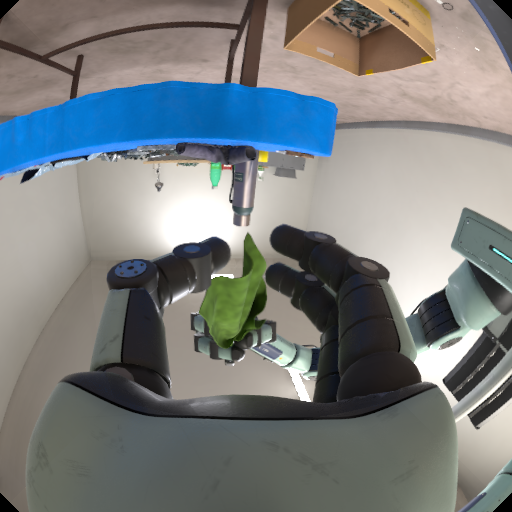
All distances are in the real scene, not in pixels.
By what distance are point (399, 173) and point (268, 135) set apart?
7.386 feet

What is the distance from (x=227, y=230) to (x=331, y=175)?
6.738ft

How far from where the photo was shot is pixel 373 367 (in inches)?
1.63

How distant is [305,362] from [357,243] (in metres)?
2.464

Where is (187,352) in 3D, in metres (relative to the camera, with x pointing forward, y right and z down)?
(2.043, -0.746, 1.051)

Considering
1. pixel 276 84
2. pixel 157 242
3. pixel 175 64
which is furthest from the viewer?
pixel 157 242

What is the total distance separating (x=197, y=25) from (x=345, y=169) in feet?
9.202

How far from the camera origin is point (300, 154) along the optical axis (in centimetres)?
47.3

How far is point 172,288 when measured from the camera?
0.332ft

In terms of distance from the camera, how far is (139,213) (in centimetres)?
322.0

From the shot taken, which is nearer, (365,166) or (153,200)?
(365,166)

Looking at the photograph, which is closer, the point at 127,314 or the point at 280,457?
the point at 280,457

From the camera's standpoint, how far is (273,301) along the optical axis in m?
3.016

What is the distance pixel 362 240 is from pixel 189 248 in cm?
281.0

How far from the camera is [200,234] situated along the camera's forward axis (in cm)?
367.6

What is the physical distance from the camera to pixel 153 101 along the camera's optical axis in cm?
25.5

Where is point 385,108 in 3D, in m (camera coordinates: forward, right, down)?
(1.434, 1.278, -1.456)

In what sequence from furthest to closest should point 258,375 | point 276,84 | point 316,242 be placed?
point 258,375
point 276,84
point 316,242

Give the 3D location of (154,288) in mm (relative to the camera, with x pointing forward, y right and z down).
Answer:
(91, -48, 15)

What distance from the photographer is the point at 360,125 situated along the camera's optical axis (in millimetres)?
2252

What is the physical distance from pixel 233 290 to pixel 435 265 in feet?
6.989

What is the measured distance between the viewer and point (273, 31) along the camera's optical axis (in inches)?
25.62

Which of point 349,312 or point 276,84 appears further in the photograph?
point 276,84
